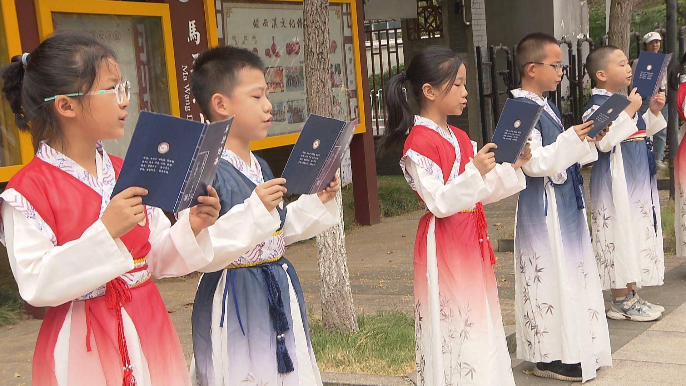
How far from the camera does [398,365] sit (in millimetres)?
4344

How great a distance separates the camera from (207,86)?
2908 millimetres

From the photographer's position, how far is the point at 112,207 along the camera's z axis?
2.05 metres

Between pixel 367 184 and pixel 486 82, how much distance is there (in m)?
4.56

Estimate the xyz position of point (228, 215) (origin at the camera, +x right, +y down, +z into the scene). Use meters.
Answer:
(-0.37, 0.07, 2.55)

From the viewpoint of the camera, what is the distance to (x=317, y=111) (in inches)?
195

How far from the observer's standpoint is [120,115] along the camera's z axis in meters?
2.34

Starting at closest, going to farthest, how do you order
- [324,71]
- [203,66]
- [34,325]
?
[203,66], [324,71], [34,325]

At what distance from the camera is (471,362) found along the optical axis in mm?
3416

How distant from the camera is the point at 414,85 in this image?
145 inches

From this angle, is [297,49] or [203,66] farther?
[297,49]

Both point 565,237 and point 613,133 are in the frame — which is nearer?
point 565,237

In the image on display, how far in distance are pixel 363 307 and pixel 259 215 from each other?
3445 millimetres

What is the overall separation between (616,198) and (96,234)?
4.03 meters

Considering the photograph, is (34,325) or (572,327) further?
(34,325)

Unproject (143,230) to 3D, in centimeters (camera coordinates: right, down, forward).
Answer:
(-61, 11, 239)

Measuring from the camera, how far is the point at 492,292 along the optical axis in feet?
11.8

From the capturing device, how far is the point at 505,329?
5.00 metres

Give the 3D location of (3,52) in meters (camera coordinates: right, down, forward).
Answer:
(-2.49, -1.03, 5.77)

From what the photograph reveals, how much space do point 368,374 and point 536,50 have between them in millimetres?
1967

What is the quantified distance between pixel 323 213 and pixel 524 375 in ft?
6.73

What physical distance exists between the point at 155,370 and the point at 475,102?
38.7 ft

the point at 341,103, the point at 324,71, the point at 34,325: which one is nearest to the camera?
the point at 324,71
